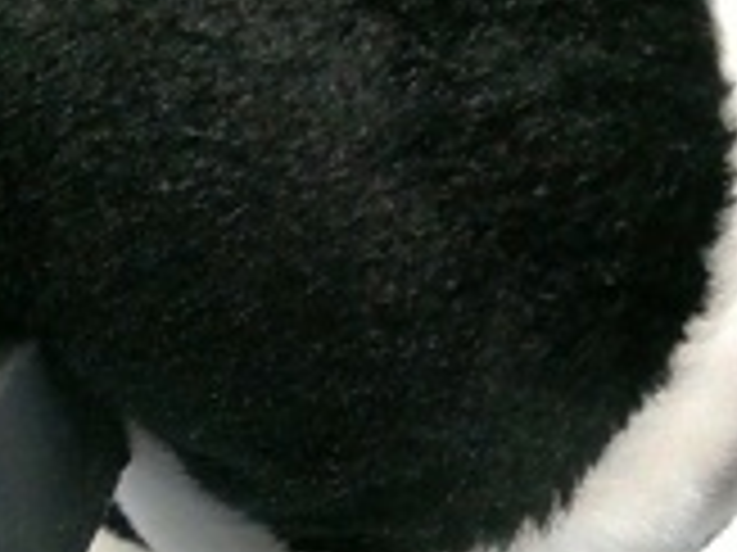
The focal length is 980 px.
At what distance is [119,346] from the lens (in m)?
0.08

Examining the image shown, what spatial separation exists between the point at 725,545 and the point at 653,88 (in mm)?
219

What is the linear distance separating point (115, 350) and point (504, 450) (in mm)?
40

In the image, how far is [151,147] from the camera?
3.16 inches

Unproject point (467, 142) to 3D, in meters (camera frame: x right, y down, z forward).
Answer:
(0.008, -0.011, 0.083)

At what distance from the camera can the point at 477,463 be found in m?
0.10

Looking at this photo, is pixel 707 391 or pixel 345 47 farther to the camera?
pixel 707 391

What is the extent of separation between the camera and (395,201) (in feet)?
0.27

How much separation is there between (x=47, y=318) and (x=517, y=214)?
0.131ft

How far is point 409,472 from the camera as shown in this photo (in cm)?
9.6

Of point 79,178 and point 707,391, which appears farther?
point 707,391

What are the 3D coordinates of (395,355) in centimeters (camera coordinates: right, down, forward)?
(0.2, 0.7, 8.7)

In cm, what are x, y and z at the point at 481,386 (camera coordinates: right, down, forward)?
(1.0, 1.0, 9.2)

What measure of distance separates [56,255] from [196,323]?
1.3 cm

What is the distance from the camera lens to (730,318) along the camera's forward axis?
9.9 cm

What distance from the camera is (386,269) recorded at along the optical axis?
8.4 cm

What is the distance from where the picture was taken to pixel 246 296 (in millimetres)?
84

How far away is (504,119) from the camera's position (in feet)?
0.27

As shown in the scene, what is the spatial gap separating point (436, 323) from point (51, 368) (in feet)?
0.11
